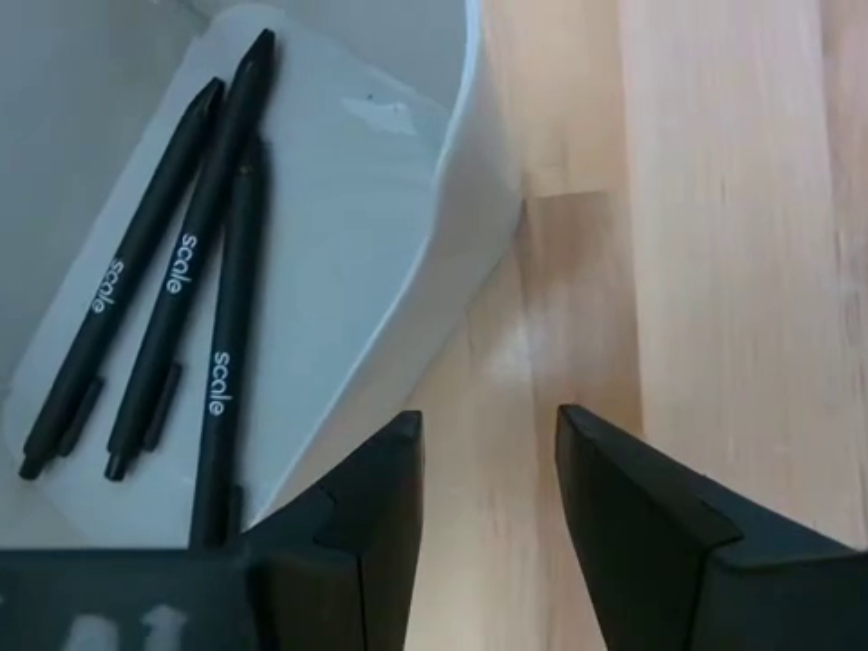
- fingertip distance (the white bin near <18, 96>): 14.7 centimeters
